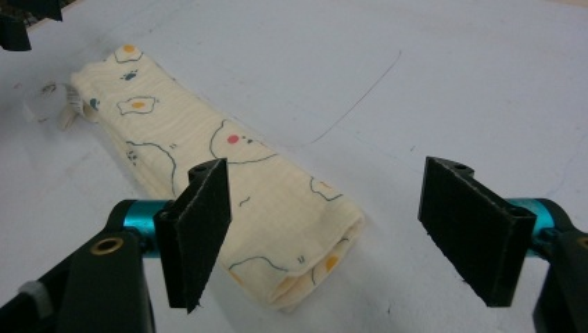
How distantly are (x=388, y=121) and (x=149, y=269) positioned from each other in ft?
0.600

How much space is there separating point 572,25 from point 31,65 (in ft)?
1.809

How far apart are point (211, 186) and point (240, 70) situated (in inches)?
8.48

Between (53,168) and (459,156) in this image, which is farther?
(53,168)

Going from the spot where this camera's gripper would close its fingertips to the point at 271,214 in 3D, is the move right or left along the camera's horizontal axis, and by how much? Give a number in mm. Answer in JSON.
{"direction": "left", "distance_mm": 21}

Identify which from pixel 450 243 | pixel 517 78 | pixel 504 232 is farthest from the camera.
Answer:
pixel 517 78

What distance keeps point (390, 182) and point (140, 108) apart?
19.6 cm

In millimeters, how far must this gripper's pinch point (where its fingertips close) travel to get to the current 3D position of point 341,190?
78

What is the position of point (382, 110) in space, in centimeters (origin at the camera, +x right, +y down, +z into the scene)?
(6.4, -4.0, 21.7)

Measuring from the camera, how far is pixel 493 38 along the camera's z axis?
0.237 metres

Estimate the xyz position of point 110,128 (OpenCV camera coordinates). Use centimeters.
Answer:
(-14.9, -3.1, 24.3)

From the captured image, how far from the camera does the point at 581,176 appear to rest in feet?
0.536

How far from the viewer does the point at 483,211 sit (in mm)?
75

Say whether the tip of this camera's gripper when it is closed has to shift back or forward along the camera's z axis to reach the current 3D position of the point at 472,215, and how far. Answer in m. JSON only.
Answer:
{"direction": "back", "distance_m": 0.034}

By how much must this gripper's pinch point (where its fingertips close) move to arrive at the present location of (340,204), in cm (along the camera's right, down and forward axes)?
(1.6, 1.4, 4.8)

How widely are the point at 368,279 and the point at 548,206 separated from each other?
97 mm

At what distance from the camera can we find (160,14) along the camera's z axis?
0.377 m

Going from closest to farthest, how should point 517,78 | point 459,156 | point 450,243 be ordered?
point 450,243 → point 459,156 → point 517,78

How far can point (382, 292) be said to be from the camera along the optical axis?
5.95 inches

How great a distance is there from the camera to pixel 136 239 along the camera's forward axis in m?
0.065

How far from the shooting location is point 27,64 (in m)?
0.372

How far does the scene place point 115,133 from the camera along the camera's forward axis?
9.46 inches

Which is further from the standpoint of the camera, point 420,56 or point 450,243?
point 420,56

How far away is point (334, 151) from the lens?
0.205 meters

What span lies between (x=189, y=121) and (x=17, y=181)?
0.166 meters

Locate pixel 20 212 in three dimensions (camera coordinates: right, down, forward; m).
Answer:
(-0.212, 0.036, 0.232)

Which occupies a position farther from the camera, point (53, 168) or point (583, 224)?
point (53, 168)
